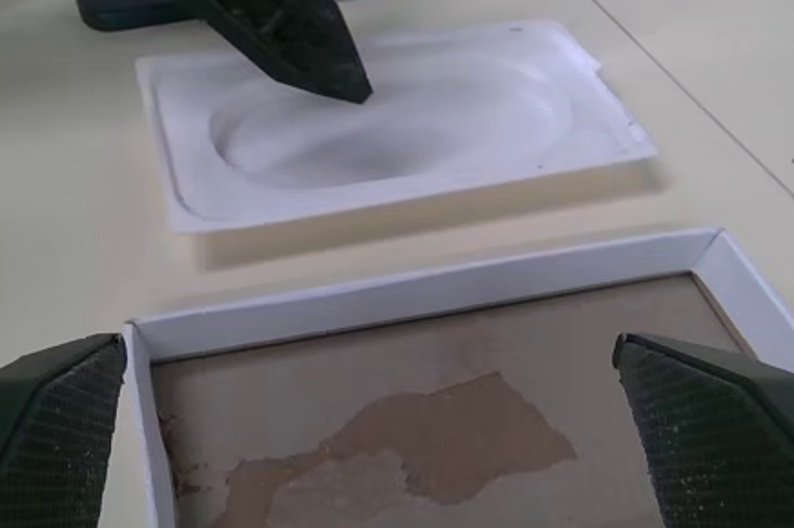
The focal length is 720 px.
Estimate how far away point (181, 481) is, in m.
0.179
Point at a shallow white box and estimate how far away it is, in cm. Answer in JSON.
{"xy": [709, 255], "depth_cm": 23.0}
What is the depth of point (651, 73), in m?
0.298
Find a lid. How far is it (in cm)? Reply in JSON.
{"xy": [474, 108], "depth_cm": 27.5}
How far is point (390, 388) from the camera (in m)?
0.199
